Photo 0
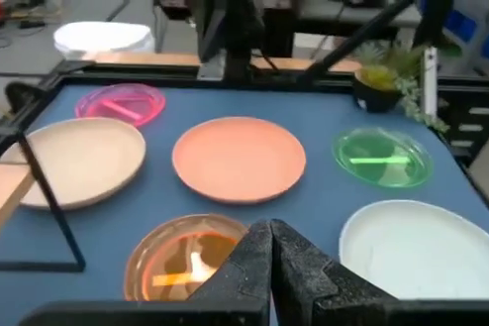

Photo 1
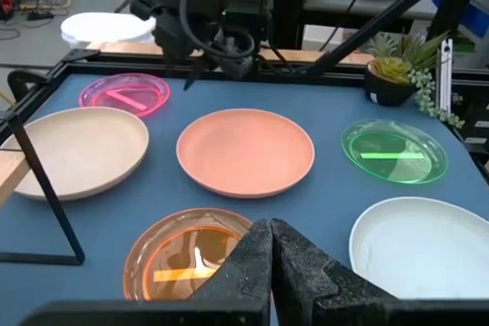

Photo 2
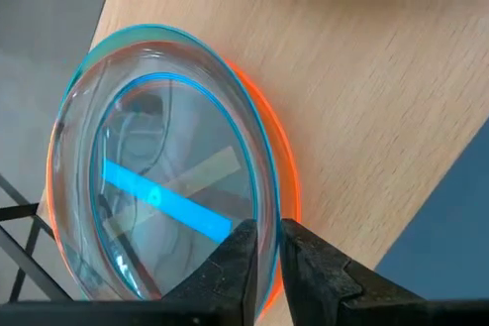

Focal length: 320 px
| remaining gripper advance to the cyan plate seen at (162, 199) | 62 millimetres |
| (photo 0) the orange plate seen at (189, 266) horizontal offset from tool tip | left: 72 millimetres |
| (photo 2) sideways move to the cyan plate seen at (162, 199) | left: 53 millimetres |
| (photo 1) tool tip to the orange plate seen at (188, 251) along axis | 211 millimetres |
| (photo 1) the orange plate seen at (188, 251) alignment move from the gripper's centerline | left: 72 millimetres / down: 139 millimetres |
